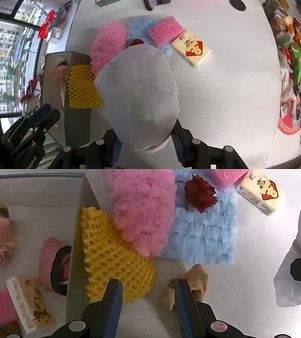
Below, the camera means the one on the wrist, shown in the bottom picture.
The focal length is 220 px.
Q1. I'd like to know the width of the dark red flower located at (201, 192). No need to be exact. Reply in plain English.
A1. It's about 0.05 m across.

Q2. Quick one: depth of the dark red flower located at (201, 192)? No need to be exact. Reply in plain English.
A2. 0.28 m or so.

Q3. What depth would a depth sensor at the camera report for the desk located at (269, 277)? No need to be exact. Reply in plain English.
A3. 0.29 m, roughly.

